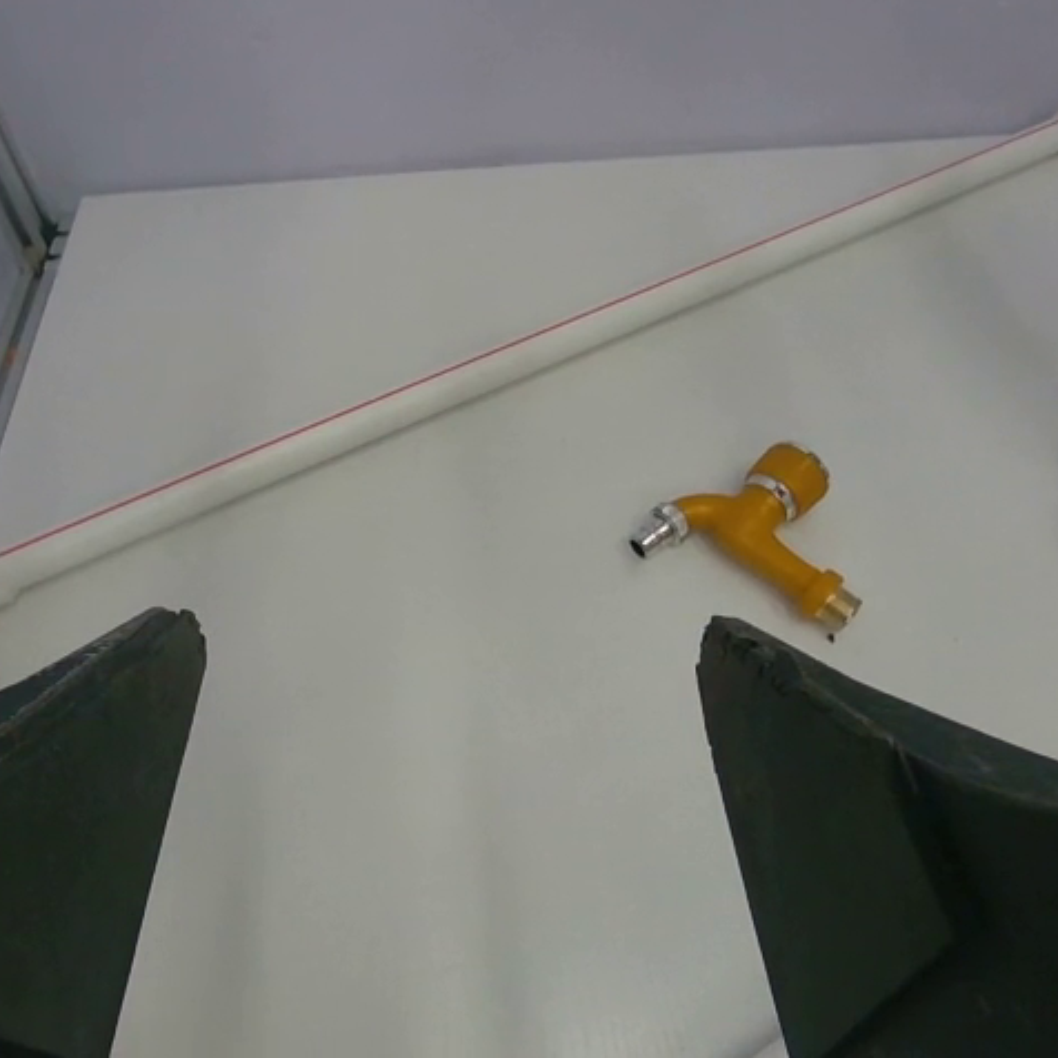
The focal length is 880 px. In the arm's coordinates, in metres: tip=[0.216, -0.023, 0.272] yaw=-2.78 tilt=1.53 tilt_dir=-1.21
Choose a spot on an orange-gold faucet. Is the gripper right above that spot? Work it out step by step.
Orange-gold faucet: at (787, 481)
Where the gripper would land: (477, 959)
Offset right in the image ≈ 0.167 m
Offset up in the image ≈ 0.220 m
Image right, in the arm's axes = (cos(yaw), sin(yaw)) = (cos(-2.78), sin(-2.78)) = (-0.935, -0.354)
Image up, in the arm's axes = (-sin(yaw), cos(yaw)) = (0.354, -0.935)
Move = offset right · image right + offset up · image up = 0.167 · (-0.935, -0.354) + 0.220 · (0.354, -0.935) = (-0.078, -0.265) m
Goal = tip + move = (0.216, -0.023) + (-0.078, -0.265) = (0.138, -0.288) m
Length of the move = √((-0.078)² + (-0.265)²) = 0.276 m
Lined up (within 0.02 m)? 0.276 ≥ 0.02, so no
